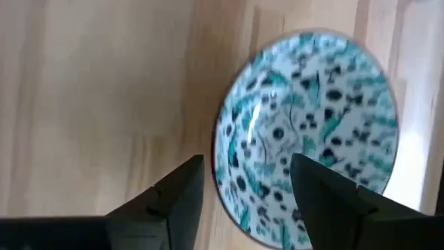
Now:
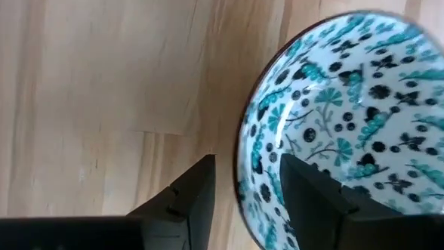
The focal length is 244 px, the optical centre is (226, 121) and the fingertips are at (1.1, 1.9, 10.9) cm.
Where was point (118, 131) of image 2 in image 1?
[110, 134]
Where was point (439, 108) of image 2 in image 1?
[377, 107]
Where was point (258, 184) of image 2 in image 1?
[235, 177]
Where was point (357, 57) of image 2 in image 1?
[313, 67]
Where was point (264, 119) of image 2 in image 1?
[238, 121]
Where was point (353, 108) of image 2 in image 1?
[314, 109]
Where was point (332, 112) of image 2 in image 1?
[297, 113]
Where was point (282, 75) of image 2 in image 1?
[252, 83]
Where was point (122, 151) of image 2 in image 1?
[114, 153]
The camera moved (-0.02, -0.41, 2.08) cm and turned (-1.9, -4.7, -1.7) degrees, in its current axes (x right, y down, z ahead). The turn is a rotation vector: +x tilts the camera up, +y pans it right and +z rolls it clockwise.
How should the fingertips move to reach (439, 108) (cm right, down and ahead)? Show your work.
In image 1: (377, 107)
Lens distortion: small
With the camera's turn undone = (377, 107) rotated by (1.9, 4.7, 1.7) degrees = (407, 103)
Shift in x = 407 - 439 = -32 px
Pixels from centre = 407 - 226 = 181 px
Depth = (focal length * move right - pixels from centre * move ahead) / shift = (244 * (-0.02) - 181 * 2.08) / (-32) = (-4.88 - 376.48) / (-32) = -381.36 / (-32) = 11.9 cm
Right of the camera = (x - centre x) * depth / focal length = (439 - 226) * 11.9 / 244 = 10.4 cm
Down from the camera = (y - centre y) * depth / focal length = (108 - 121) * 11.9 / 244 = -0.6 cm
From the fingertips = (right, down, depth) - fingertips = (10.4, -0.6, 11.9) - (1.1, 1.9, 10.9) = (9.3, -2.5, 1.0) cm
Would closing now pinch that exact spot? no
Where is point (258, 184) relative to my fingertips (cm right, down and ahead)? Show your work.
In image 1: (235, 177)
Lens distortion: small
With the camera's turn undone = (235, 177) rotated by (1.9, 4.7, 1.7) degrees = (253, 169)
Shift in y = 169 - 184 = -15 px
Pixels from centre = 169 - 121 = 48 px
Depth = (focal length * move down - pixels from centre * move ahead) / shift = (244 * (-0.41) - 48 * 2.08) / (-15) = (-100.04 - 99.84) / (-15) = -199.88 / (-15) = 13.3 cm
Right of the camera = (x - centre x) * depth / focal length = (258 - 226) * 13.3 / 244 = 1.7 cm
Down from the camera = (y - centre y) * depth / focal length = (184 - 121) * 13.3 / 244 = 3.4 cm
From the fingertips = (right, down, depth) - fingertips = (1.7, 3.4, 13.3) - (1.1, 1.9, 10.9) = (0.6, 1.5, 2.4) cm
Would closing now pinch that exact spot? no
